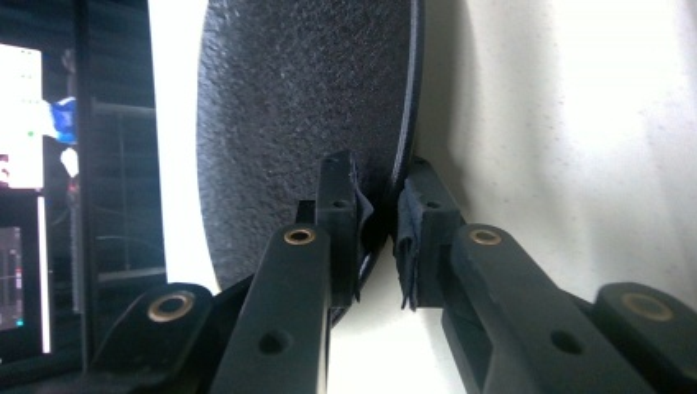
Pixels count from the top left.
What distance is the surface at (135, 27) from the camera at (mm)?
approx. 1740 mm

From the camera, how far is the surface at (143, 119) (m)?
approx. 1.719 m

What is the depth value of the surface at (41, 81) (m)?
approx. 1.420 m

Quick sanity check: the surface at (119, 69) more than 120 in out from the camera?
no

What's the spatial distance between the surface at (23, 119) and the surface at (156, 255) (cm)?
approx. 74.1 cm

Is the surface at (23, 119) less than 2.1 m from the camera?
yes

